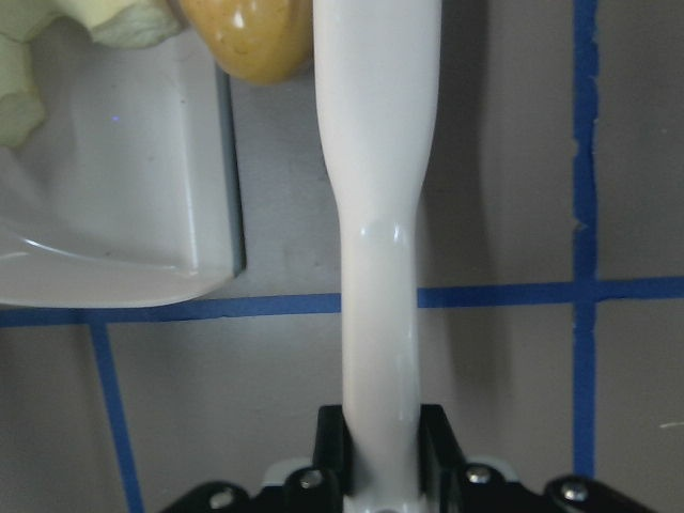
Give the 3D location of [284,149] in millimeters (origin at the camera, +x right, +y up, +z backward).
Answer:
(-30, 49, -231)

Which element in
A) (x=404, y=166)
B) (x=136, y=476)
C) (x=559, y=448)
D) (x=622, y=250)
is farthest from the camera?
(x=136, y=476)

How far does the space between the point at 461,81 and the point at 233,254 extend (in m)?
0.13

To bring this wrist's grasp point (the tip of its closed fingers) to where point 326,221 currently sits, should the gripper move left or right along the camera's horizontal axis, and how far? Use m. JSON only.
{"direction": "left", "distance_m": 0.021}

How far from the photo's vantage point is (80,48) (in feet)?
0.77

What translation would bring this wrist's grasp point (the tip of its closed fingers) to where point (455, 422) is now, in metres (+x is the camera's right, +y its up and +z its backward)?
(0.043, -0.025, -0.087)

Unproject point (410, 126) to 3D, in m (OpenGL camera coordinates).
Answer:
(0.020, 0.040, -0.157)

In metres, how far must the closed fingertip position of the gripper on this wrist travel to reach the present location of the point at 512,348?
0.10

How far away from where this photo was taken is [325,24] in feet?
0.51

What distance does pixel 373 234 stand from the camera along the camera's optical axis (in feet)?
0.50

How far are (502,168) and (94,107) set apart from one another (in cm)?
19.5

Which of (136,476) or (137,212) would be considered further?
(136,476)

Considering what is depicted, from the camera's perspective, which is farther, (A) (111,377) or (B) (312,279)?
(A) (111,377)

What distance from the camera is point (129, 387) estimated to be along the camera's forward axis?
0.28m

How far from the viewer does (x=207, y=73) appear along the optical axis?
22.8 cm

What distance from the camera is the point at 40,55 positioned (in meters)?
0.24

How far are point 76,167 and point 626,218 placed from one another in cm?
26.1

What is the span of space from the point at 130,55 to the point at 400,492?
219mm

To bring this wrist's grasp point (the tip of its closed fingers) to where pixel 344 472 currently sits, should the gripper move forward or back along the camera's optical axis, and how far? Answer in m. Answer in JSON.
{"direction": "back", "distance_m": 0.035}

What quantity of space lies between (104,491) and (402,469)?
0.772ft

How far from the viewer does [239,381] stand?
0.26m

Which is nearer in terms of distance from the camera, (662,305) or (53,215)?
(662,305)

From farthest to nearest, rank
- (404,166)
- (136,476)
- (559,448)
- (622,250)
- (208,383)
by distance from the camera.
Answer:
(136,476) > (208,383) > (559,448) > (622,250) > (404,166)

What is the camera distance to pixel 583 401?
0.764 ft

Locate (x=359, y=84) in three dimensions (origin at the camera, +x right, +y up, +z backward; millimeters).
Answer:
(3, 52, -153)

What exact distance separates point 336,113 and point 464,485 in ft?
0.36

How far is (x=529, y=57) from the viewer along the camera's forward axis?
0.672 ft
